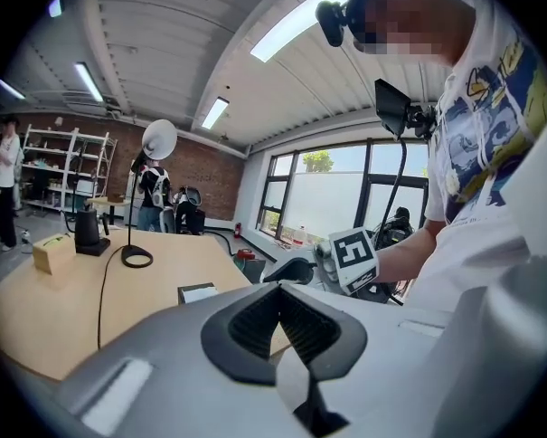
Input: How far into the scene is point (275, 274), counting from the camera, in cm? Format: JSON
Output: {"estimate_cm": 24.9}
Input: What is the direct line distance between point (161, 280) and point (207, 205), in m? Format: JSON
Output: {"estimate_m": 3.924}
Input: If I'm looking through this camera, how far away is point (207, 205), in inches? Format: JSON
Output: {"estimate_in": 155.5}
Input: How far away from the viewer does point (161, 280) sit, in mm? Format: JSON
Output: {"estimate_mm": 416}
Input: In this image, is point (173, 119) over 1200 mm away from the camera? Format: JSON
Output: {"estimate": true}
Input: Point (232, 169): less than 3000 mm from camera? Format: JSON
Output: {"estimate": false}
